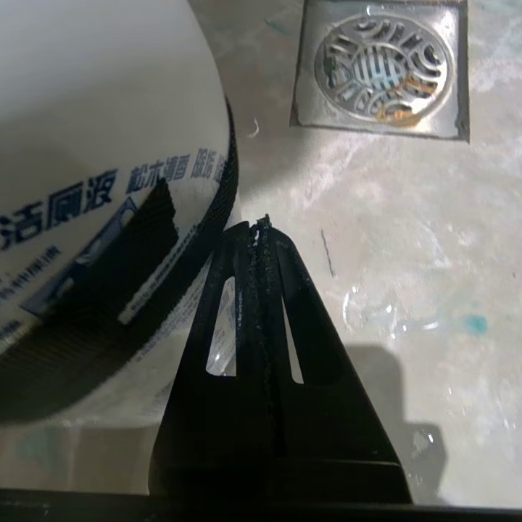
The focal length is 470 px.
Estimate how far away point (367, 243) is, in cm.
26.8
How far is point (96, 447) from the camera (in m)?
0.245
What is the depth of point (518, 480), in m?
0.221
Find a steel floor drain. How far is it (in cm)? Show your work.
Pixel: (380, 69)
Edges: (296, 70), (467, 70)
Span in the image = 467 - 296 = 171 px
Physical span ~ 11.1 cm
Depth = focal length * physical span / span in the image = 470 * 11.1 / 171 = 30.5 cm
